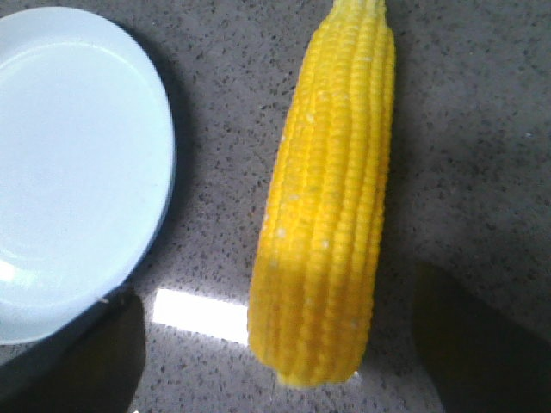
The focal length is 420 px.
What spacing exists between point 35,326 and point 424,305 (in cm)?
20.1

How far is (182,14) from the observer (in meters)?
0.251

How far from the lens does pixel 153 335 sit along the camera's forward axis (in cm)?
22.1

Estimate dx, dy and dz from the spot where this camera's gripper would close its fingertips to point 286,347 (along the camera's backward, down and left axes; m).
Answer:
(-0.045, 0.025, -0.002)

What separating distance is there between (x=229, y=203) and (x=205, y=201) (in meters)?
0.014

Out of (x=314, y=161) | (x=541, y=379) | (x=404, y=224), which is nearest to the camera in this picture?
(x=541, y=379)

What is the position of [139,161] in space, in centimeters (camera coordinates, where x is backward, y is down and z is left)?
(-23.5, -1.9, 7.3)

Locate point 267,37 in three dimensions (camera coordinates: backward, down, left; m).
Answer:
(-0.235, -0.088, 0.003)

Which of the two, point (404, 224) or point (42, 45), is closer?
point (404, 224)

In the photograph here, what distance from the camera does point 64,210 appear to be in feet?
0.799

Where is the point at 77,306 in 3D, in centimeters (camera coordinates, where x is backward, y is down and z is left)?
(-22.4, 5.8, 10.3)

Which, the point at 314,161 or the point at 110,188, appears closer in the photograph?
the point at 314,161

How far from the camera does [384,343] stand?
7.68 inches

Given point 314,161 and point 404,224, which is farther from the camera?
point 404,224

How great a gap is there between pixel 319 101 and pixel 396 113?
0.054 m

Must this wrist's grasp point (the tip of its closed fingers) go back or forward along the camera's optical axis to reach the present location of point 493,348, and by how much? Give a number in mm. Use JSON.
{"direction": "back", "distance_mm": 36}

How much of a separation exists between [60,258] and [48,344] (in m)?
0.171

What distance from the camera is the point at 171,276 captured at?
0.735ft

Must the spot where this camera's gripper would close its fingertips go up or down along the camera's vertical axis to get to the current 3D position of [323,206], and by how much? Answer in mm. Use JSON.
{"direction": "up", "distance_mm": 28}

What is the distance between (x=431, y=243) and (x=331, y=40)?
0.103 metres

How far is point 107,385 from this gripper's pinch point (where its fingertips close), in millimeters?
46

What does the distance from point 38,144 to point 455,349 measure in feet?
0.822

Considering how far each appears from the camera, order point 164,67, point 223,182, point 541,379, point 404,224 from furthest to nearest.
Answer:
point 164,67 > point 223,182 > point 404,224 > point 541,379

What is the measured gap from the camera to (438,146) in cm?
20.4

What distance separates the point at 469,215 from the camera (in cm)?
19.6

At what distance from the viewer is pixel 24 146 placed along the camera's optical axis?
0.258 meters

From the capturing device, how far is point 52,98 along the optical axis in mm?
259
